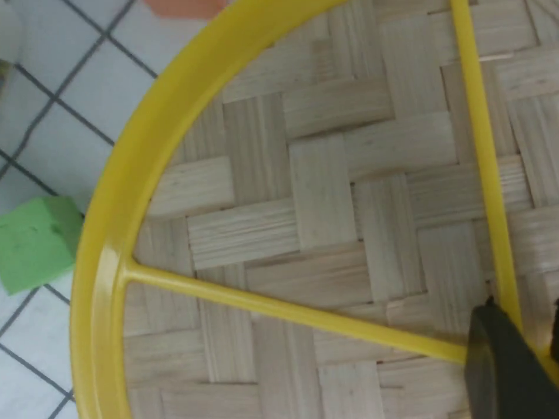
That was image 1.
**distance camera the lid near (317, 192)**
0.132 metres.

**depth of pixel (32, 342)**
0.297 metres.

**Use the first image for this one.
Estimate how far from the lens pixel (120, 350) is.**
0.143 metres.

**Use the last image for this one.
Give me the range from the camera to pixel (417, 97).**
0.130 metres.

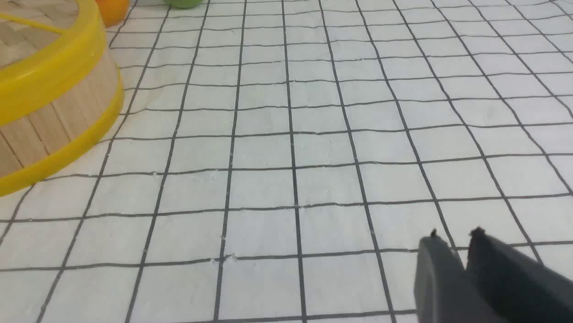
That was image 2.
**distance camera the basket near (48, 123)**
0.302 metres.

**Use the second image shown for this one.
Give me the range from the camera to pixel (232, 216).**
0.284 metres.

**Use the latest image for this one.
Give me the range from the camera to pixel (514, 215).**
0.275 metres.

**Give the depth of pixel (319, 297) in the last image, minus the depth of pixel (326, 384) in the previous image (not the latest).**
0.108 metres.

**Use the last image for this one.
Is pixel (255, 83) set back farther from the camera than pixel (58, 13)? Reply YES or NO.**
YES.

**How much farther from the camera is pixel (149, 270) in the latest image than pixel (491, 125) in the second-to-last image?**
0.128 metres.

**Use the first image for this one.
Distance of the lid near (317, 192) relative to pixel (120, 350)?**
0.066 metres.

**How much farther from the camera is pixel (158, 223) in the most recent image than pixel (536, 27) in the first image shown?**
0.152 metres.

